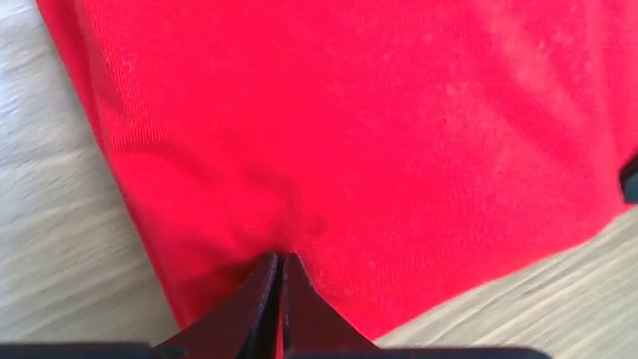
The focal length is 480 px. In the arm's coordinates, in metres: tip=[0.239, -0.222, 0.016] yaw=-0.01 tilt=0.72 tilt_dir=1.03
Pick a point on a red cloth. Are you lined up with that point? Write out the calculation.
Red cloth: pixel (408, 97)
Going straight down, the gripper lands at: (273, 258)
Gap right in the picture ≈ 0.046 m
Gap up in the picture ≈ 0.049 m
Picture right, in the arm's axes = (cos(yaw), sin(yaw)) = (cos(-0.01), sin(-0.01)) = (1.000, -0.010)
Picture up, in the arm's axes = (-sin(yaw), cos(yaw)) = (0.010, 1.000)
Move = gap right × picture right + gap up × picture up = 0.046 × (1.000, -0.010) + 0.049 × (0.010, 1.000) = (0.046, 0.049) m
Goal = tip + move = (0.239, -0.222) + (0.046, 0.049) = (0.285, -0.173) m
Length of the move = √(0.046² + 0.049²) = 0.067 m
Lined up (within 0.02 m)? 0.067 ≥ 0.02, so no
